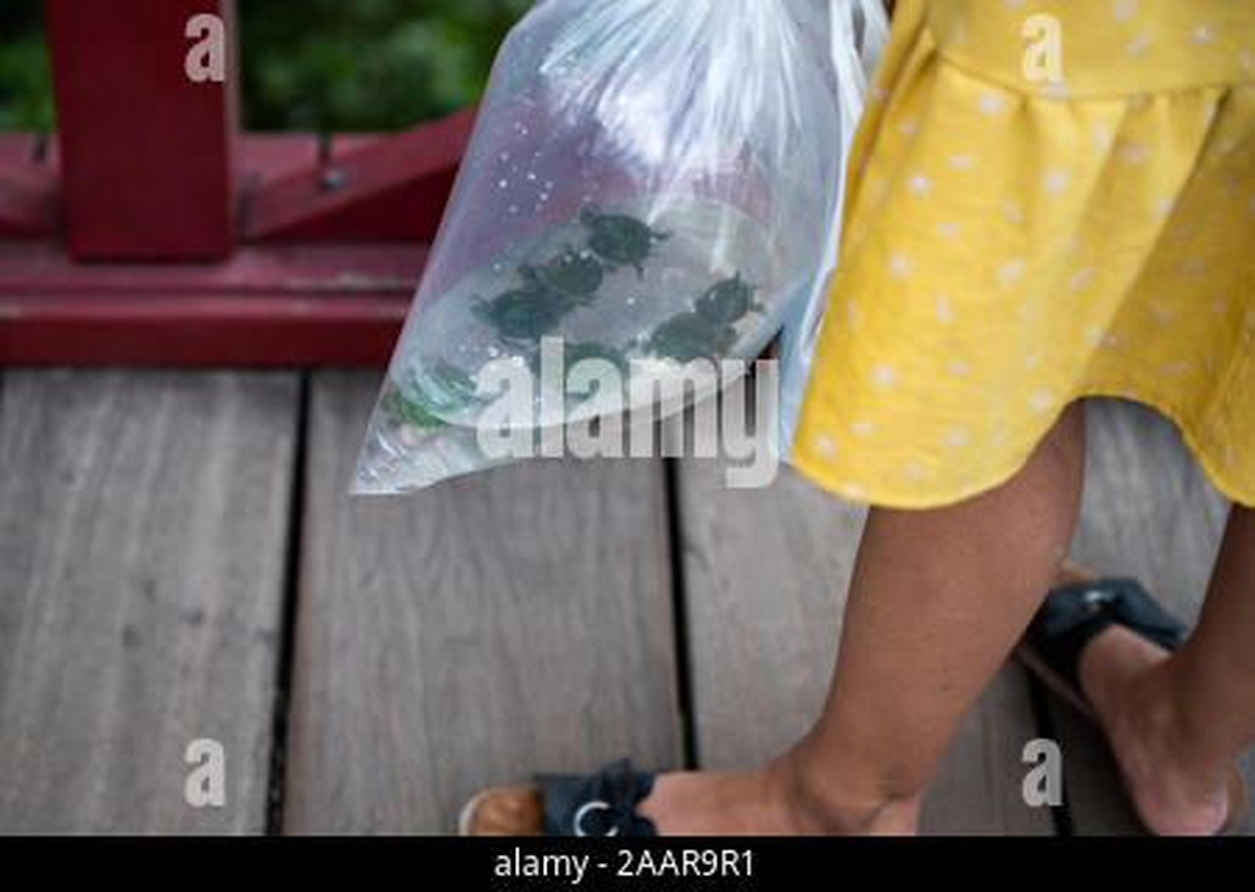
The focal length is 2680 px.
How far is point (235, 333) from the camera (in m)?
1.183
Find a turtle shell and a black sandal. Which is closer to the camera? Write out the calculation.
Turtle shell: at (620, 238), depth ≈ 86.4 cm
Black sandal: at (1080, 628), depth ≈ 106.6 cm
Compare the depths: 86.4 < 106.6
Closer: turtle shell
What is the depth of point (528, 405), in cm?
88.4
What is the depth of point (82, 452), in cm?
114.4
